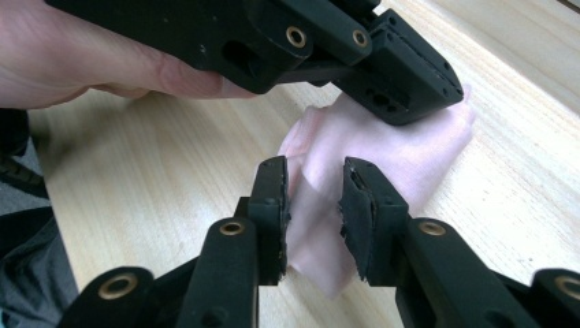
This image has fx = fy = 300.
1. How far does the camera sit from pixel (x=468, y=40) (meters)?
About 0.145 meters.
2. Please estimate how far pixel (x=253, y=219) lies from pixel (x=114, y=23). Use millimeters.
About 53 millimeters.
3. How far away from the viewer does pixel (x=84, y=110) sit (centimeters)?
About 17.3 centimeters.
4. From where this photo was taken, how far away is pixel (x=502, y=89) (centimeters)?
About 13.3 centimeters.
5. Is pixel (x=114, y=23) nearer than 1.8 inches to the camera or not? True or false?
False.
